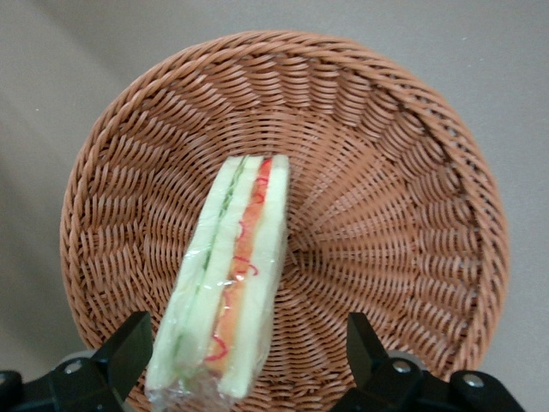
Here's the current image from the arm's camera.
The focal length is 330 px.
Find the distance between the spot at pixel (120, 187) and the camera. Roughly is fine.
25 centimeters from the camera.
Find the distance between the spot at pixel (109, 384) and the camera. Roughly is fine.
11 centimeters from the camera.
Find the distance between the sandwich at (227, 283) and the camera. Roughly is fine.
18 centimeters from the camera.
